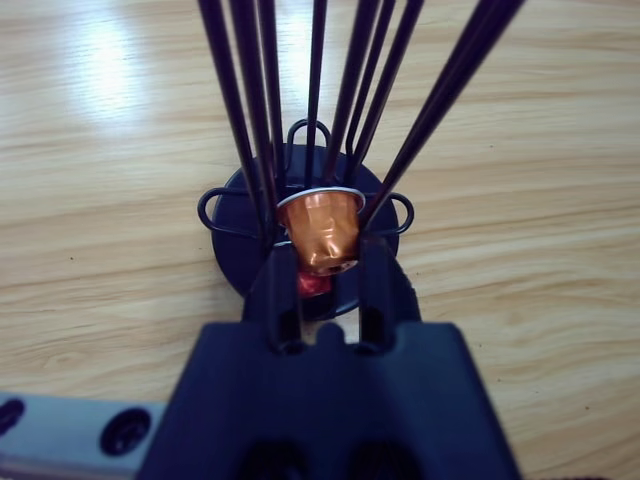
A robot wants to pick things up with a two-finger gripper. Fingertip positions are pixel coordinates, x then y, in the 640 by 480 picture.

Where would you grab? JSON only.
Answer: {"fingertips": [[336, 118], [400, 142]]}

